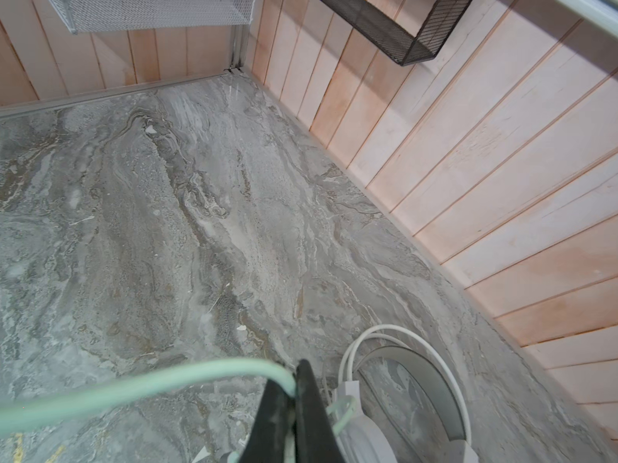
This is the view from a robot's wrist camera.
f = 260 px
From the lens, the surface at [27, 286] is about 291mm away.
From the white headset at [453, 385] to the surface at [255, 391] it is 278mm.
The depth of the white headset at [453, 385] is 387mm.
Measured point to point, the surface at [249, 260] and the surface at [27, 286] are 275mm apart.
